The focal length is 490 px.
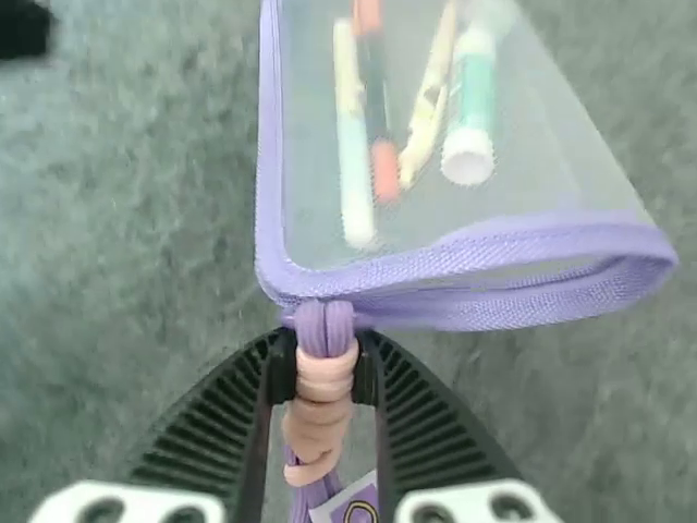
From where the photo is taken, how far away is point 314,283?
0.445 feet

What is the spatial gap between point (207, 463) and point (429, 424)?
4.2cm

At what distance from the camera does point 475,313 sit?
0.504ft

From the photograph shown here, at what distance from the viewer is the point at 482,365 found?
237 millimetres

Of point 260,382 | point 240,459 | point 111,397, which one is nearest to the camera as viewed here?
point 240,459

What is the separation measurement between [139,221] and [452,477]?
21.0cm

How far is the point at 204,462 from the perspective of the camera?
8.5 centimetres

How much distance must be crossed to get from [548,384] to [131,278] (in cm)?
20.7

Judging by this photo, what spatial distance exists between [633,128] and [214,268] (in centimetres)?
23.4

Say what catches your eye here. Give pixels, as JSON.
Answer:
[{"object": "pouch", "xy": [436, 185]}]

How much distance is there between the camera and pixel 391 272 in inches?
5.21

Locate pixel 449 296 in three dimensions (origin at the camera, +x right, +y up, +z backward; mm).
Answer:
(28, -11, -154)

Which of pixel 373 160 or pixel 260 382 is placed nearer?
pixel 260 382

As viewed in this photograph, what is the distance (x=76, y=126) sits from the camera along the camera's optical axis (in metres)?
0.252

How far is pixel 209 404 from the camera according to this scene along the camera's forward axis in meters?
0.097

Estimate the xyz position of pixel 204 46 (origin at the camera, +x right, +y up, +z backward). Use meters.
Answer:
(-0.083, 0.116, -0.264)

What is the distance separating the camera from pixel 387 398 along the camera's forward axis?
106 millimetres
